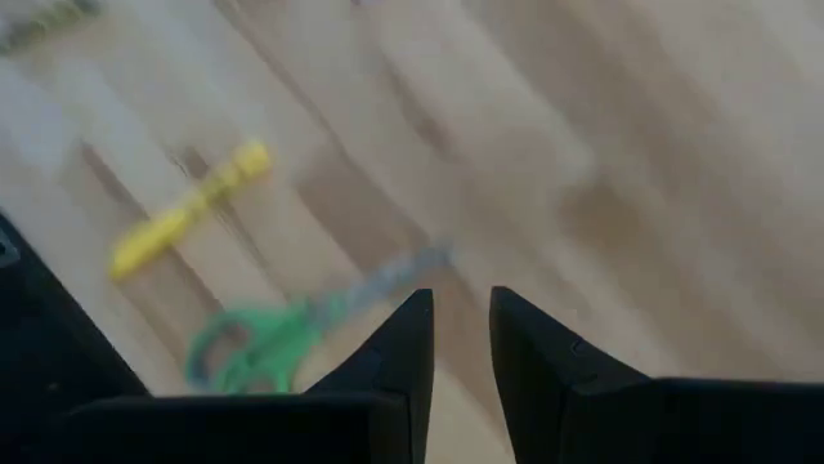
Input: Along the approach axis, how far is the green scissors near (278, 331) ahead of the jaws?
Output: 12.3 cm
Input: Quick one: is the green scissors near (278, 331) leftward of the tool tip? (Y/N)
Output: Y
